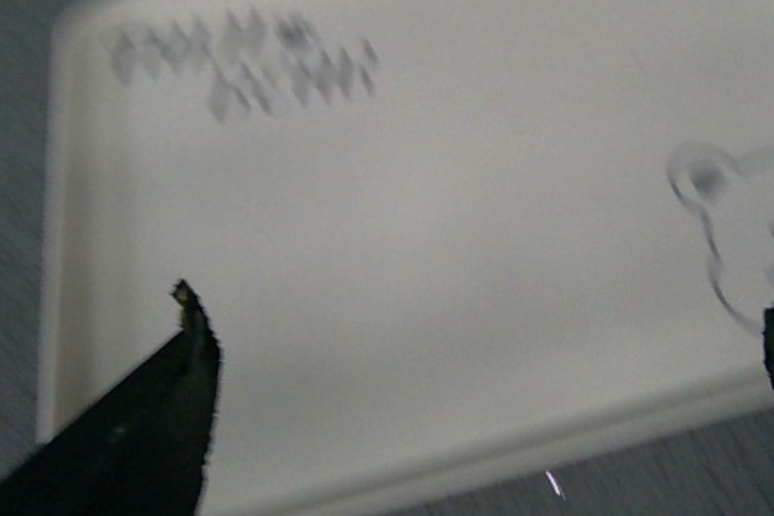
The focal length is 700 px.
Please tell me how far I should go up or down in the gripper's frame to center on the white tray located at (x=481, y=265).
down: 10.1 centimetres
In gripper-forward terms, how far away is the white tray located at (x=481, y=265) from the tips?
15.4 centimetres
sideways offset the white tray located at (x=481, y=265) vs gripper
right: 1.8 centimetres
